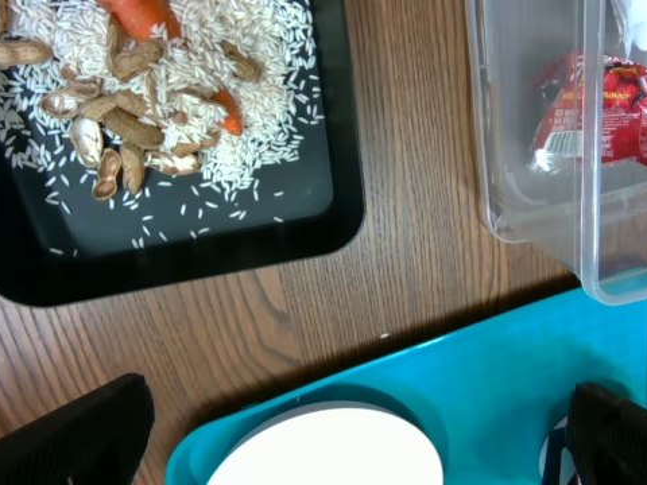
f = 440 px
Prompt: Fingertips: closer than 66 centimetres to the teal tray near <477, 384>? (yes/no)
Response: Yes

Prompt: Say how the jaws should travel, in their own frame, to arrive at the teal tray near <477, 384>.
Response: Right 9.2 centimetres, down 18.1 centimetres, forward 19.2 centimetres

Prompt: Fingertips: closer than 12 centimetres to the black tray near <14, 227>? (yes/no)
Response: No

